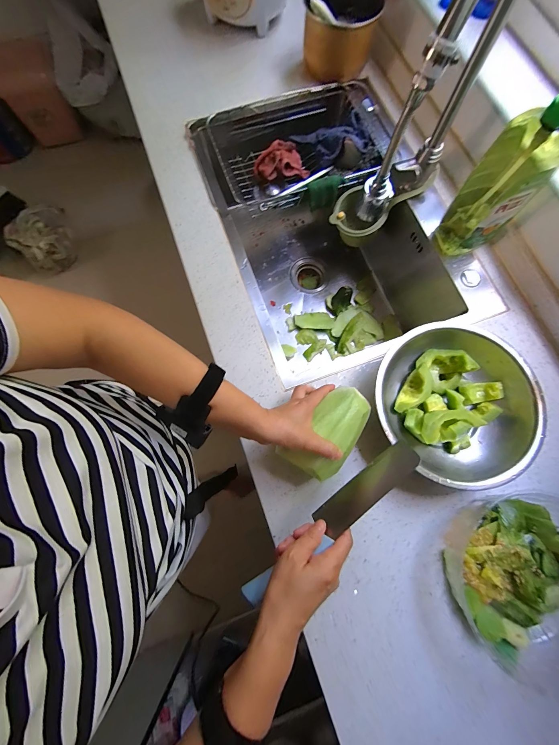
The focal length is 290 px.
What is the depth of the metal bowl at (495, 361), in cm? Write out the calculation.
Edges: (375, 406), (546, 406)
Real span ≈ 27.5 cm
Apparent span = 546 - 375 = 171 px
Depth = focal length * real span / apparent span = 290 * 27.5 / 171 = 46.6 cm
